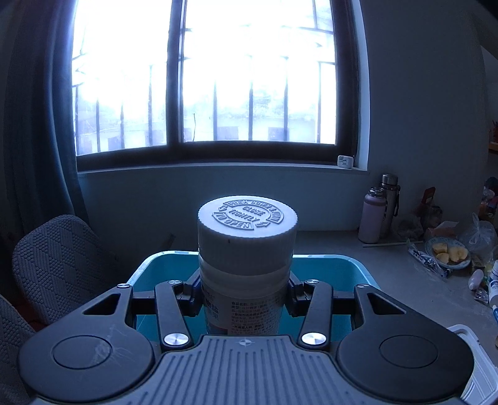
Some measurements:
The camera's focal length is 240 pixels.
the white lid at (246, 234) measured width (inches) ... 1.6
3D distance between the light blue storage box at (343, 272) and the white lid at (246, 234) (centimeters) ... 29.7
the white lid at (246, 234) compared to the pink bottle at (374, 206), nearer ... white lid
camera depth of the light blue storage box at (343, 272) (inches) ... 13.2
